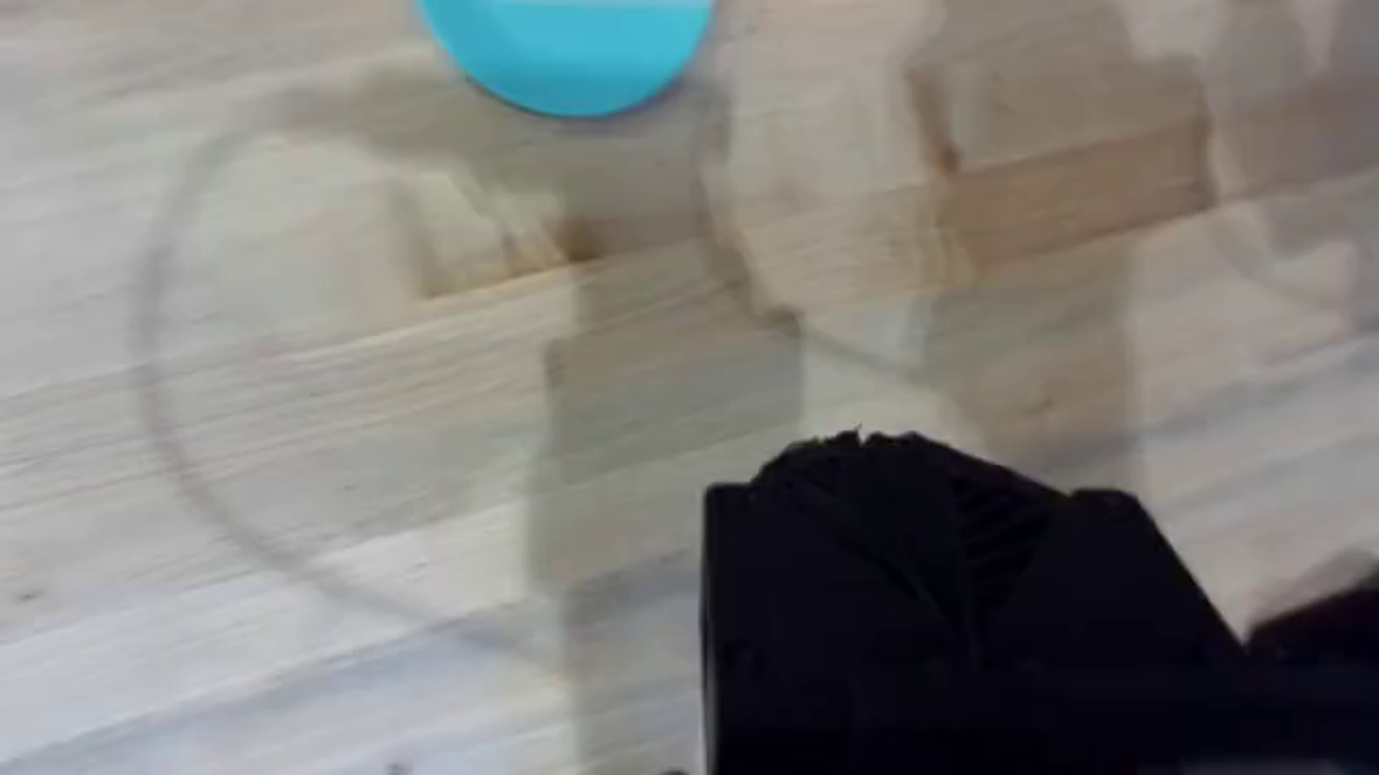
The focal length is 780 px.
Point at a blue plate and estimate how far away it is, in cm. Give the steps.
Pixel: (576, 57)
Edge pixels: (453, 58), (690, 58)
Span in the image = 690 − 453 = 237 px
True span ≈ 8.9 cm
Distance from the camera = focal length × true span / span in the image = 780 × 8.9 / 237 = 29.3 cm
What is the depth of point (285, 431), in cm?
31.1
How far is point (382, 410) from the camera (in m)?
0.318
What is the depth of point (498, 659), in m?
0.354
